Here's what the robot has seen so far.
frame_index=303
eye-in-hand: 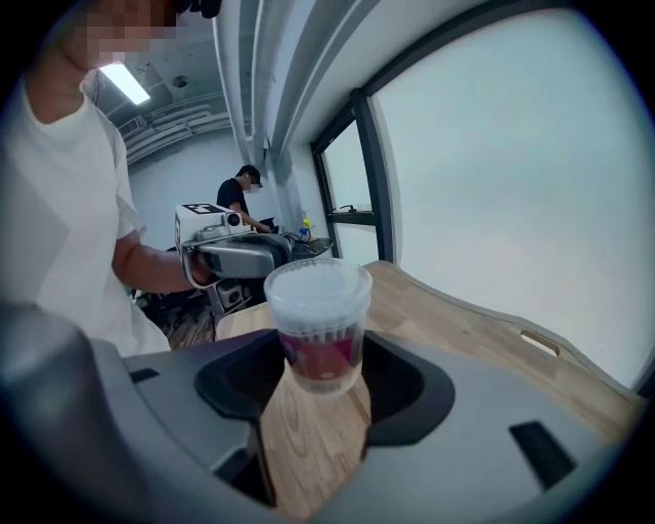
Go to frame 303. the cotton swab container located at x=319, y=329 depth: 6.2 cm.
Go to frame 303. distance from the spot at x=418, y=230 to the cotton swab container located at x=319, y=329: 98.2 cm.
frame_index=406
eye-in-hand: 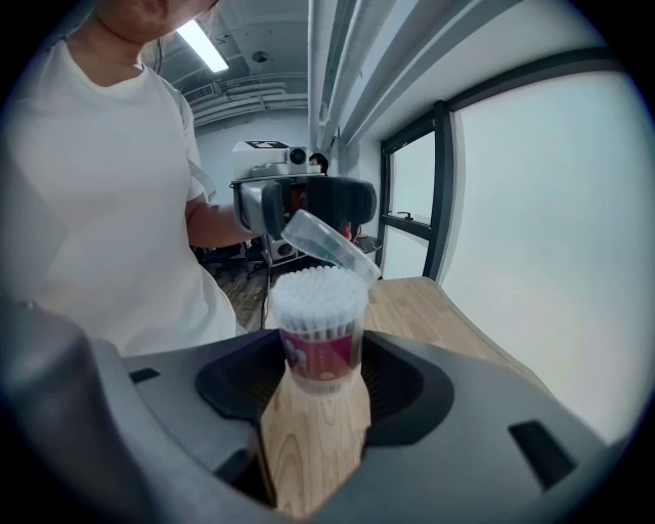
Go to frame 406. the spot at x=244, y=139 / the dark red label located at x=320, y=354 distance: 316.7 cm.
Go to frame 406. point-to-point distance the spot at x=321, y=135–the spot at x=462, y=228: 201.2 cm.
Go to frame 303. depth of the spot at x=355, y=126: 91.8 cm.
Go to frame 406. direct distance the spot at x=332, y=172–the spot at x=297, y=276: 243.2 cm.
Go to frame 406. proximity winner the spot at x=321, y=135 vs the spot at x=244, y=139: The spot at x=321, y=135.
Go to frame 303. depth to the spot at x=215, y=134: 174.5 cm.
